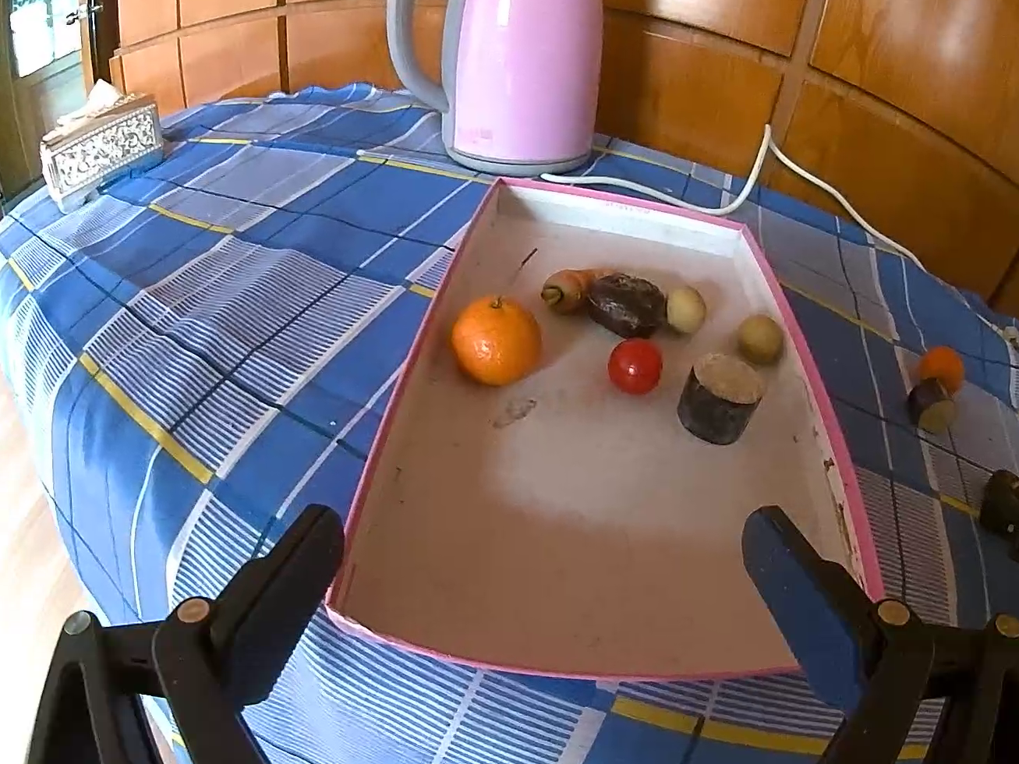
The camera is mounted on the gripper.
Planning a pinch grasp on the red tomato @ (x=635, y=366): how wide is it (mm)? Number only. 25
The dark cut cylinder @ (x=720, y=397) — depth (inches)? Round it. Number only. 7
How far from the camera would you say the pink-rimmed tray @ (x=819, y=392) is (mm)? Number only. 199
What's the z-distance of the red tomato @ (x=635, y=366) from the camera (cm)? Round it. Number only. 21
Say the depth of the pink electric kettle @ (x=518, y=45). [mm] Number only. 314
